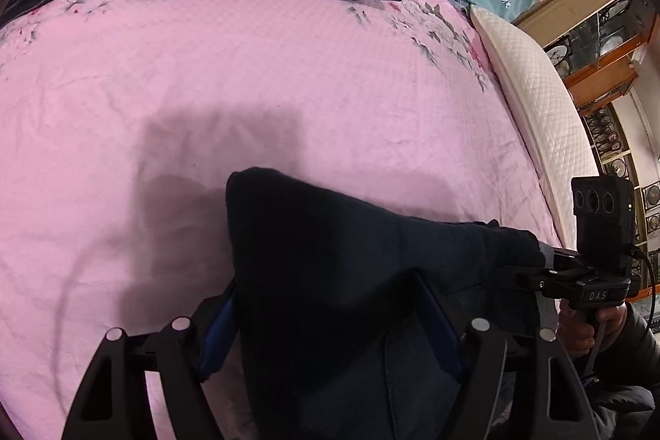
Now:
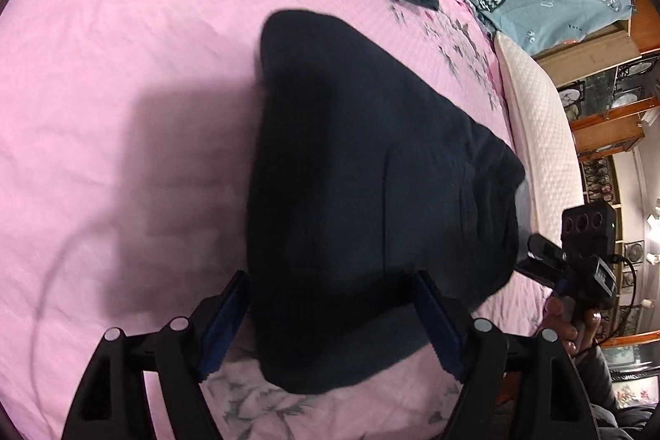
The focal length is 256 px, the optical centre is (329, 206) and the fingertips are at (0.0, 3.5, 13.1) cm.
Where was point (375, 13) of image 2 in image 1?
[333, 20]
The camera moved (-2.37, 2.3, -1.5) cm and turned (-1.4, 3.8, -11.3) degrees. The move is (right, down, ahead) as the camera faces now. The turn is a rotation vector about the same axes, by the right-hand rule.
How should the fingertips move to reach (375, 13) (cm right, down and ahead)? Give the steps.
In image 1: (333, 20)
Lens distortion: too large to triangulate
Estimated depth ≈ 21.9 cm
Right of the camera ≈ 5.1 cm
Down from the camera ≈ -21.4 cm
Offset = (right, down, depth) - fingertips = (5.1, -21.4, 21.9) - (0.0, 3.5, 13.1) = (5.1, -24.9, 8.8) cm
Is that point where the fingertips would close? no
